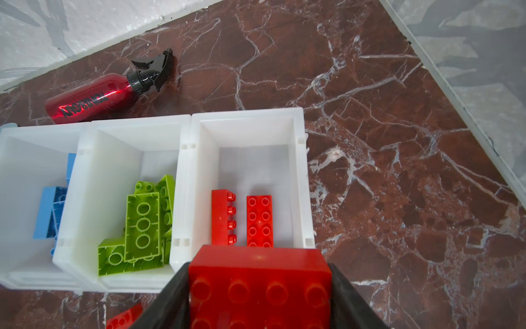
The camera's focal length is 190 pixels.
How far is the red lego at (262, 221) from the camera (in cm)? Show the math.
True size: about 3.0 cm
Endpoints: (246, 221), (272, 221)
Apparent size = 272 - 246 = 26 px
Distance = focal length * true size / apparent size = 190 * 3.0 / 26 = 21.9 cm
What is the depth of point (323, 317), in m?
0.074
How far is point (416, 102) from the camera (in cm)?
26.0
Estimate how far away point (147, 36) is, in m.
0.344
